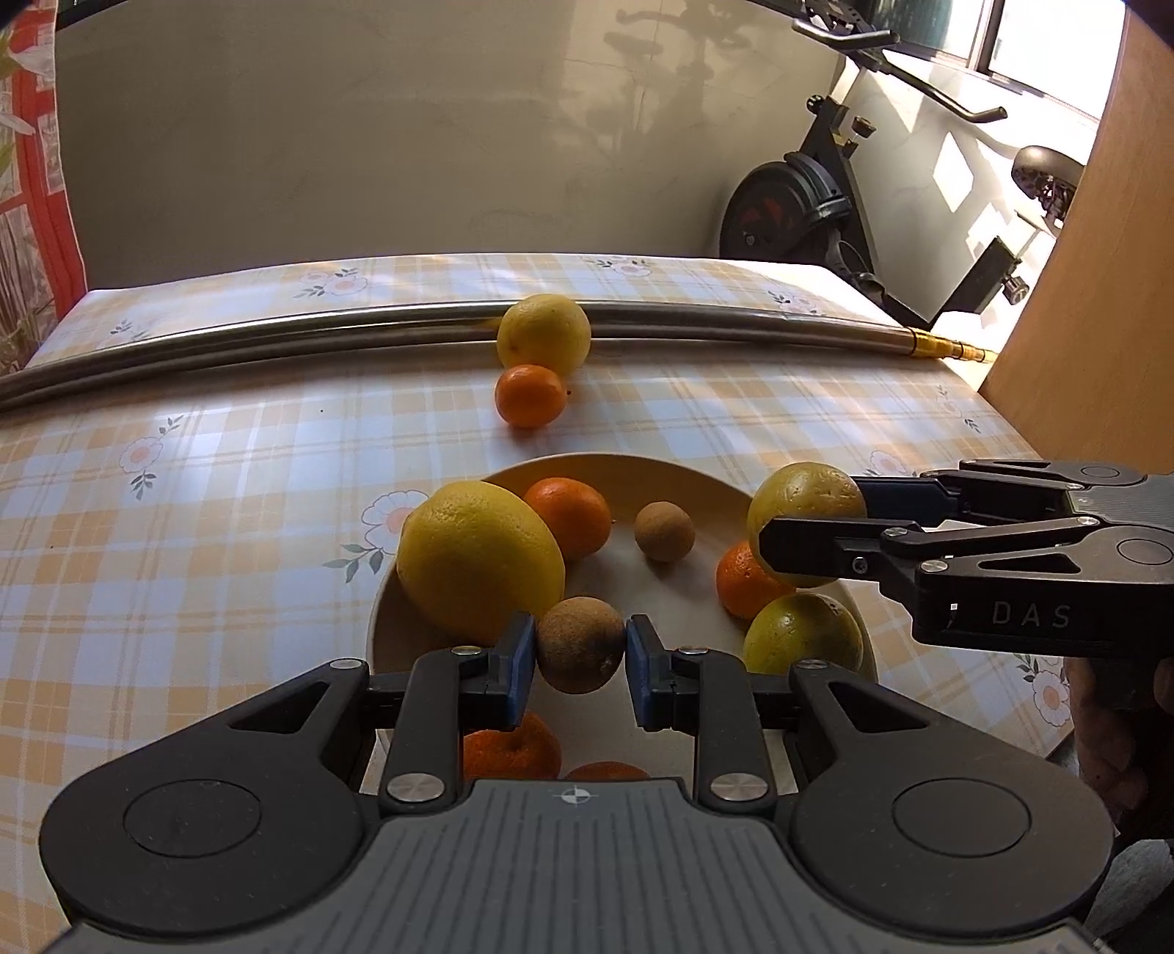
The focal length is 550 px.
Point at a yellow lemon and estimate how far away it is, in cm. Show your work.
Pixel: (478, 558)
Opposite edges: (420, 611), (536, 514)
Size in pixels = √((536 - 420)² + (611 - 514)²) = 151 px
Actual size ≈ 5.3 cm
Depth = focal length × actual size / size in pixels = 550 × 5.3 / 151 = 19.3 cm
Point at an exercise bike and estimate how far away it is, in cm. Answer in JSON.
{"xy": [797, 210], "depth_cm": 113.1}
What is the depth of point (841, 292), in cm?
59.3
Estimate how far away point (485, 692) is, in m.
0.10
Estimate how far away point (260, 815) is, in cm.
4.9
